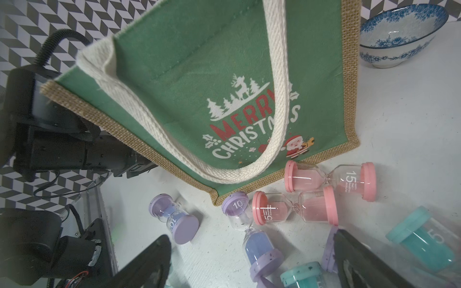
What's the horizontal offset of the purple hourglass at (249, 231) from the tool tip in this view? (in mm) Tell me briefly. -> It's 9 mm right.
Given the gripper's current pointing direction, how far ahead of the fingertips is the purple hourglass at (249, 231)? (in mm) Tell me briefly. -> 87 mm forward.
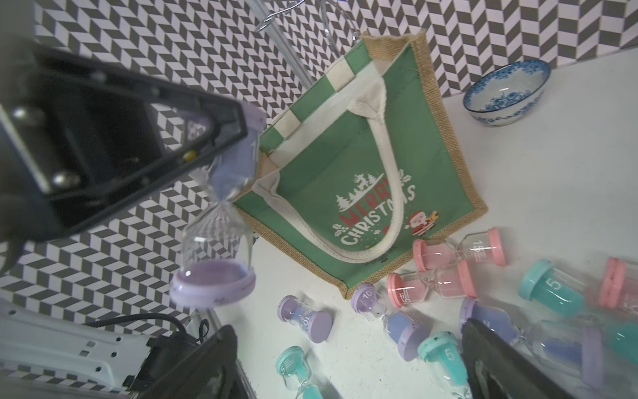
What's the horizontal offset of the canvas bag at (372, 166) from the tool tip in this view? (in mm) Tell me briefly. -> It's 40 mm right.
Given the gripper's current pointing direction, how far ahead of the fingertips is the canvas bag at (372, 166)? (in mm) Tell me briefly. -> 174 mm forward.
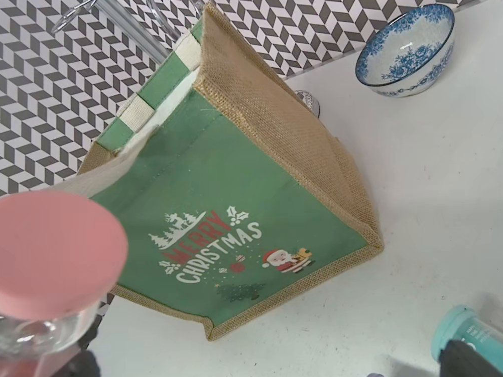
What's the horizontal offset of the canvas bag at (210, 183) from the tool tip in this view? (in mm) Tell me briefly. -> It's 33 mm left.
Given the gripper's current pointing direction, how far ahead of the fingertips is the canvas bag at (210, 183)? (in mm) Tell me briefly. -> 178 mm forward.
